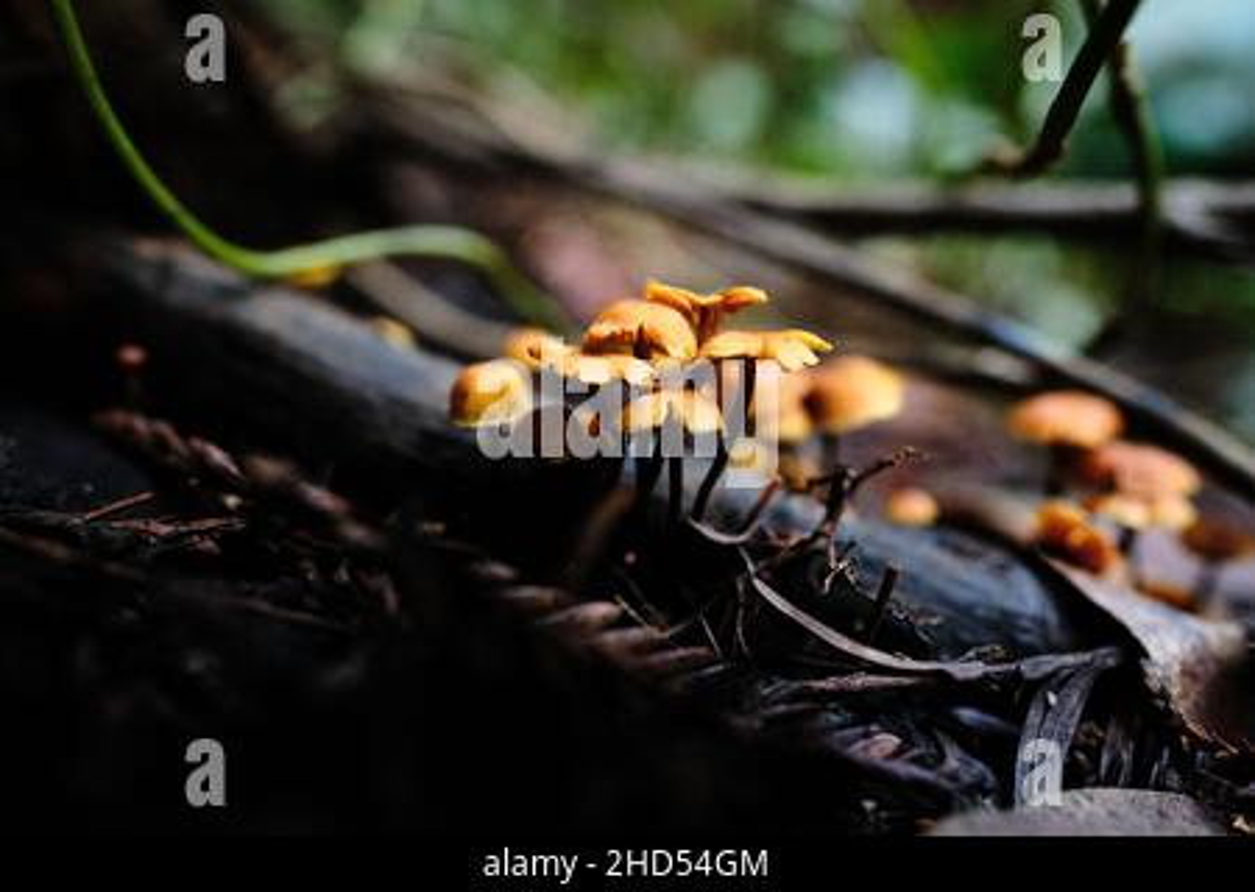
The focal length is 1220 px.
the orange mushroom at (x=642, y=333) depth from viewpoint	12.6 cm.
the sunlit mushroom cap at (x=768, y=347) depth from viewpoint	12.5 cm.
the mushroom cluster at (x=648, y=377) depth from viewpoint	12.3 cm.
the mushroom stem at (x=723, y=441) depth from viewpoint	13.6 cm.
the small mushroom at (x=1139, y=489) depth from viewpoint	16.2 cm.
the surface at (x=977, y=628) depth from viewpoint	13.9 cm.
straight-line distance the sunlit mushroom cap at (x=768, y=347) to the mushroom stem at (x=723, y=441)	1.5 cm.
